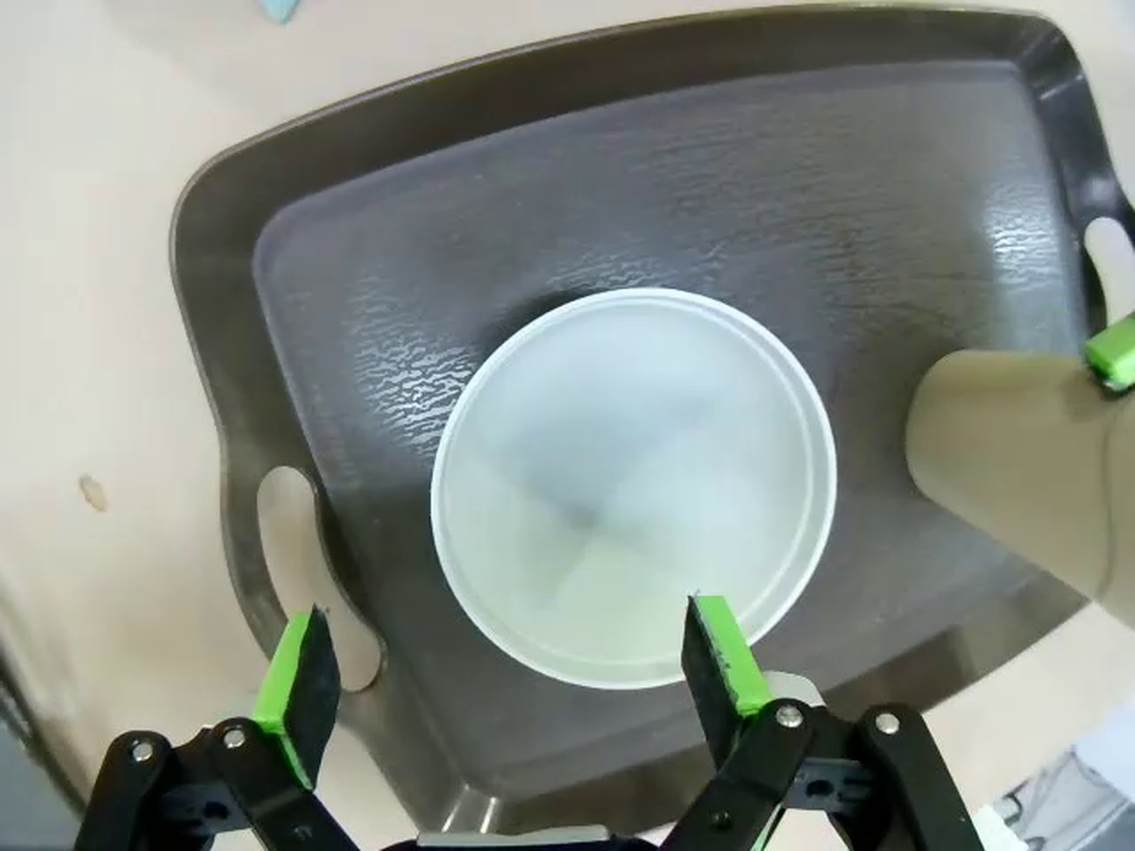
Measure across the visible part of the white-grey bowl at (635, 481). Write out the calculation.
Physical size: about 11.3 cm
Edges: (445, 578), (818, 396)
Size in the image = sqrt((818 - 445)^2 + (578 - 396)^2) = 415 px
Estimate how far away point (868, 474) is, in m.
0.23
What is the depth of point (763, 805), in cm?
7.9
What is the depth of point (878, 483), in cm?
23.4
